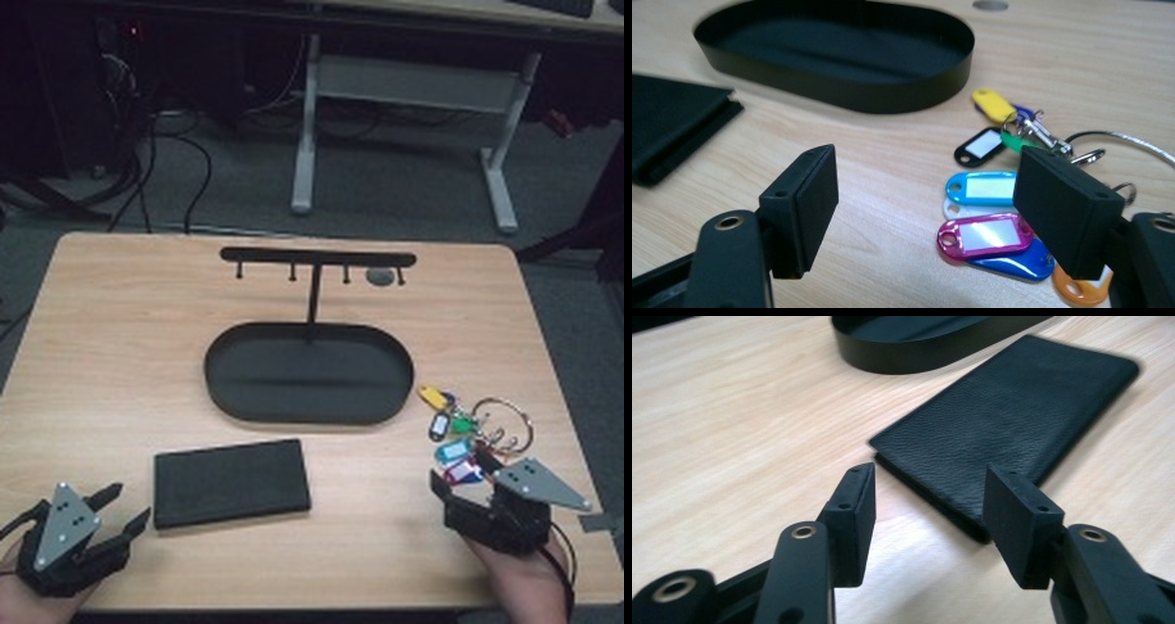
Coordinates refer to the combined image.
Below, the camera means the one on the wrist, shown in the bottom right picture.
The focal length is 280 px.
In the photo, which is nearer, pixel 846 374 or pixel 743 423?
pixel 743 423

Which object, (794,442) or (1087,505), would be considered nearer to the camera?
(1087,505)

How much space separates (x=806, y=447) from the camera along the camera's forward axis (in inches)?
7.96

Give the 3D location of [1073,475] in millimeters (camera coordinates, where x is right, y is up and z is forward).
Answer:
(100, -3, 163)

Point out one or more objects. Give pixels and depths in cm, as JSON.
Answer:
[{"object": "black wallet", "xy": [1009, 417], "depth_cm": 18.4}]

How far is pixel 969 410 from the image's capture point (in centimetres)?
19.4

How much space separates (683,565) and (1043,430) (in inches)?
8.74

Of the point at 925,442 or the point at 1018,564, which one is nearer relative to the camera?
the point at 1018,564

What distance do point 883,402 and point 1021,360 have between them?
0.386 ft

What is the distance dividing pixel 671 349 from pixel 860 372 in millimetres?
268

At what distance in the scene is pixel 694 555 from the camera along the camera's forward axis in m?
0.153

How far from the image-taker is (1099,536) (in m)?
0.067

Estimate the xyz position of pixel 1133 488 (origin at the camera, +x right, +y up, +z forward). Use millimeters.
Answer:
(128, -10, 153)

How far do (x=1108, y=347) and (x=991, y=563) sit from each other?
241mm

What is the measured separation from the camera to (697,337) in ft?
1.199

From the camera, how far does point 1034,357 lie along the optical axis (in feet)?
0.745

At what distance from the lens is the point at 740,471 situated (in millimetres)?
192

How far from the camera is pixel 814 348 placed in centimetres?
30.8
